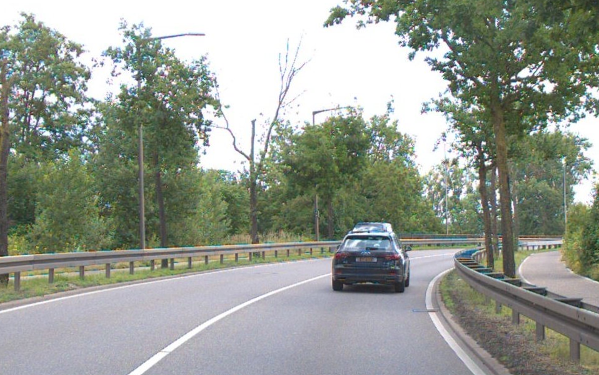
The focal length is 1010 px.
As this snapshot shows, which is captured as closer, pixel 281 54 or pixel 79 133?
pixel 281 54

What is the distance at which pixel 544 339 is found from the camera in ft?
41.5

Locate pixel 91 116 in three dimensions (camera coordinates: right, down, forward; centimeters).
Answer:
(-1220, -399, 5959)

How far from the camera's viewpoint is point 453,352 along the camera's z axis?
12492 mm

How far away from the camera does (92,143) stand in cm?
5811

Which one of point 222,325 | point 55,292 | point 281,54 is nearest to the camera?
point 222,325

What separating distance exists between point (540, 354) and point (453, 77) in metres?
11.4

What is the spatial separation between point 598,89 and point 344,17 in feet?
19.3

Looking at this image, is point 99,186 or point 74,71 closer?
point 99,186

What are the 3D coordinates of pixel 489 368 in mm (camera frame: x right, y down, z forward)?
(2102, 1898, 11049)

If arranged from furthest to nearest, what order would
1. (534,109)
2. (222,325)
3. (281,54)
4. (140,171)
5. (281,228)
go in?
(281,228) → (281,54) → (140,171) → (534,109) → (222,325)

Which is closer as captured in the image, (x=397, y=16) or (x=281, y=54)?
(x=397, y=16)

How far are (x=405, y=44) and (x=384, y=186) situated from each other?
5067cm

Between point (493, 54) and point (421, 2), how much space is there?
1726mm

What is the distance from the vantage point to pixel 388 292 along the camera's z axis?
79.9 feet

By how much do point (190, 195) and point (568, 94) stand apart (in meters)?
28.5

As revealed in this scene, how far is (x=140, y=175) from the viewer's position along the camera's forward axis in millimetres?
40685

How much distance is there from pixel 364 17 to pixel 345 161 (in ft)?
111

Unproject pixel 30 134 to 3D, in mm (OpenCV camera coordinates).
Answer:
(-15271, -2822, 57720)

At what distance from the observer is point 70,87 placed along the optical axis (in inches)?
2385

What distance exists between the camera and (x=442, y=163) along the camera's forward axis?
106ft

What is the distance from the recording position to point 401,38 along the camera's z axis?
810 inches

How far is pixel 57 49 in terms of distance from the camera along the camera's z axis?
191ft
